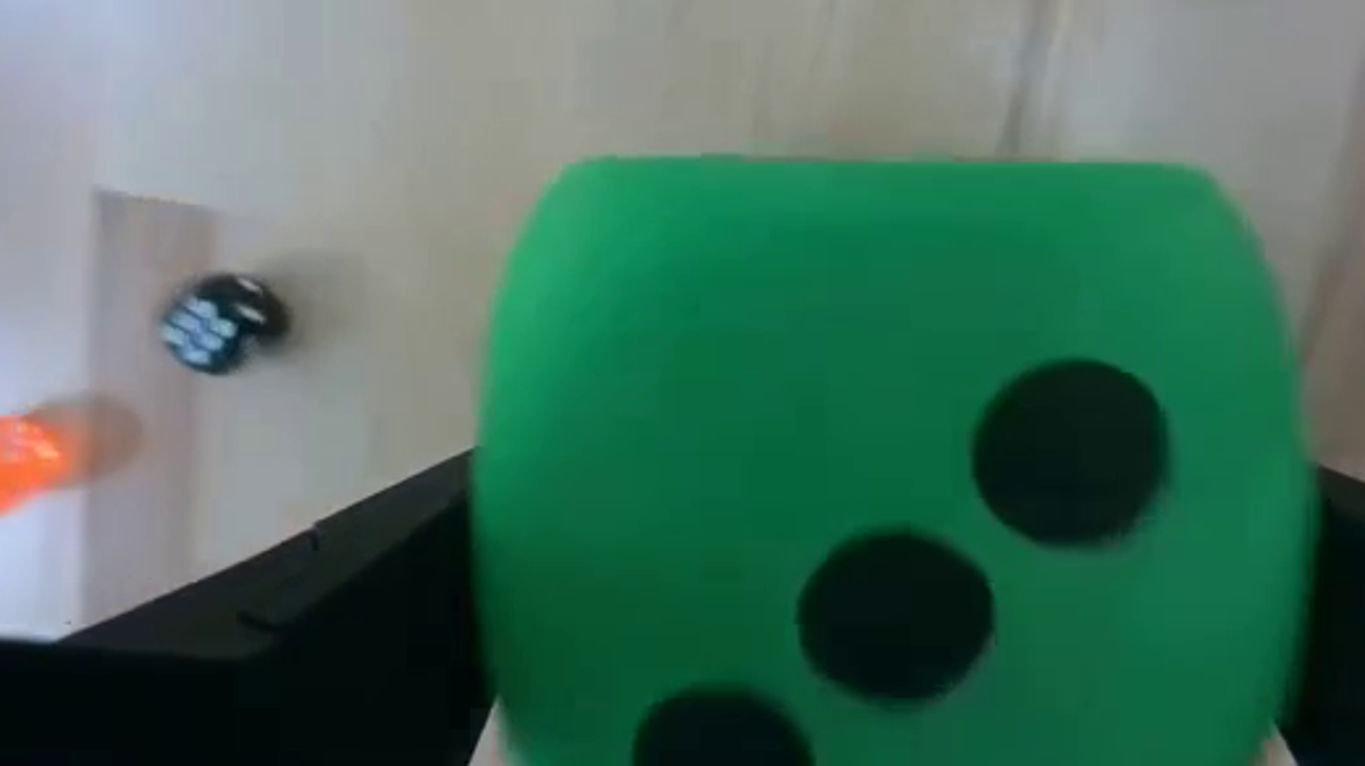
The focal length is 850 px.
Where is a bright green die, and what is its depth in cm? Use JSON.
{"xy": [893, 473], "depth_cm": 7.3}
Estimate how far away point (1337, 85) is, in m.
0.141
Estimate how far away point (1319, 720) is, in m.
0.082
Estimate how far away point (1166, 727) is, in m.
0.075
